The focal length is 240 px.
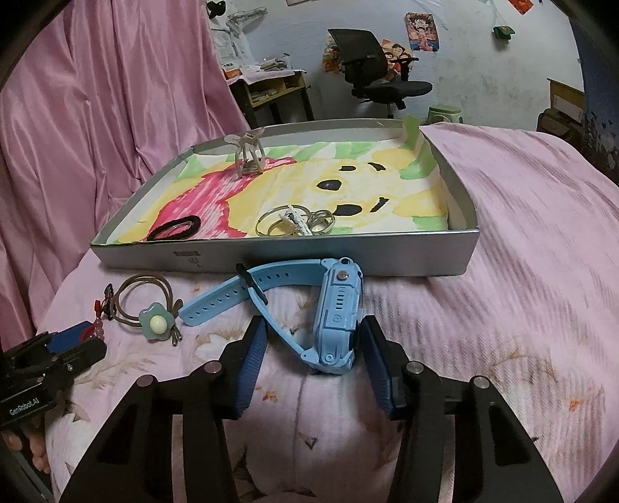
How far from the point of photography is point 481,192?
0.560 feet

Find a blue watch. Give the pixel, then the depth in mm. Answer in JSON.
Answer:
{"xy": [336, 317], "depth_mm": 94}

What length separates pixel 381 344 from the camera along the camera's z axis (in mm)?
88

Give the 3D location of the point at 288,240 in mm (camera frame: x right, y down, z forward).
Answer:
(-12, -11, 122)

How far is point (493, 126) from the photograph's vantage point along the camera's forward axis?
137.8 centimetres

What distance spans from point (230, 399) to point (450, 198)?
7.20 inches

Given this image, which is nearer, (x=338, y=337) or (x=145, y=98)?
(x=338, y=337)

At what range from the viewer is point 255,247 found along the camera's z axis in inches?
5.10

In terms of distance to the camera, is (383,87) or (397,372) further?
(383,87)

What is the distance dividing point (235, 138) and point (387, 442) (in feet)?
1.00

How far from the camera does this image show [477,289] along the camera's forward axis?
0.11 metres

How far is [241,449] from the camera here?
3.10 inches

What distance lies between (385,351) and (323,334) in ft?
0.08

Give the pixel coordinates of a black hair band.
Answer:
(174, 228)

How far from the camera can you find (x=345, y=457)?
0.07 metres

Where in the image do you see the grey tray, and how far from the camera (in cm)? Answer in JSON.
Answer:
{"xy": [462, 247], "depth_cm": 11.0}

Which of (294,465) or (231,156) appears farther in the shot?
(231,156)

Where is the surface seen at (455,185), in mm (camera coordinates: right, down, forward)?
(107, -56, 147)

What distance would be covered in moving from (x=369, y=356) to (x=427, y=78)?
213.3cm

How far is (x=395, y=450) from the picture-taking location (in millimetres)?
68
